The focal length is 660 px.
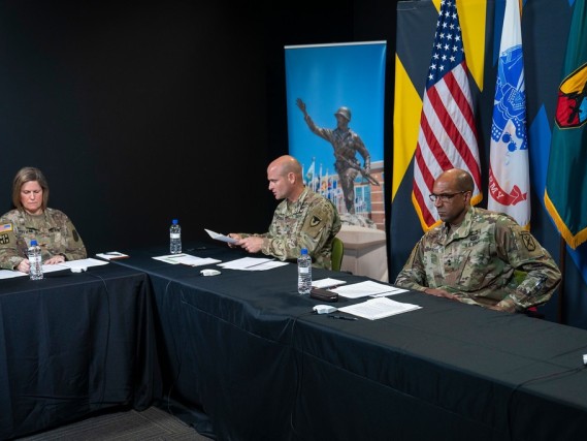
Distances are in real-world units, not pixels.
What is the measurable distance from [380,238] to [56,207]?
2.47m

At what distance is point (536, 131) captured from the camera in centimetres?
439

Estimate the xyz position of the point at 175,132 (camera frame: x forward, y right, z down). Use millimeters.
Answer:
(5290, -939, -700)

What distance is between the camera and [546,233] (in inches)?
172

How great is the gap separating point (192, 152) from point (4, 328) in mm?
2645

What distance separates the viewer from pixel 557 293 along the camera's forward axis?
4295 mm

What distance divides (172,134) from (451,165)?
2194 millimetres

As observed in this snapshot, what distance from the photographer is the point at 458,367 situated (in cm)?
189

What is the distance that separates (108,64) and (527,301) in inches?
136

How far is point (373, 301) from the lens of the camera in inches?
106

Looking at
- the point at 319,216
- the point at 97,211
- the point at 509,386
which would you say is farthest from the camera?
the point at 97,211

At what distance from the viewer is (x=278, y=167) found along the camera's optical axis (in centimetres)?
399

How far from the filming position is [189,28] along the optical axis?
5309mm

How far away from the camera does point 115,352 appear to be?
11.2 ft

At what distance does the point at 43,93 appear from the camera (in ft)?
15.1

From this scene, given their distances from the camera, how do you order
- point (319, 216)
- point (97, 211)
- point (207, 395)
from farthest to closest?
point (97, 211) → point (319, 216) → point (207, 395)

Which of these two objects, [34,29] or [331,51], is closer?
[34,29]

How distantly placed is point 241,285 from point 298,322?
704mm

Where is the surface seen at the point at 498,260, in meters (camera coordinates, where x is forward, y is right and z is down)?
(3.12, 0.97, 0.19)

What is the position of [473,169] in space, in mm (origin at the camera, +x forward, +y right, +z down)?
(4505, 1223, -345)

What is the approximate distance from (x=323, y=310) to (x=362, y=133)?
2.96m

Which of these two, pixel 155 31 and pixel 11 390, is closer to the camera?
pixel 11 390

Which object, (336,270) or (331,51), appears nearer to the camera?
(336,270)
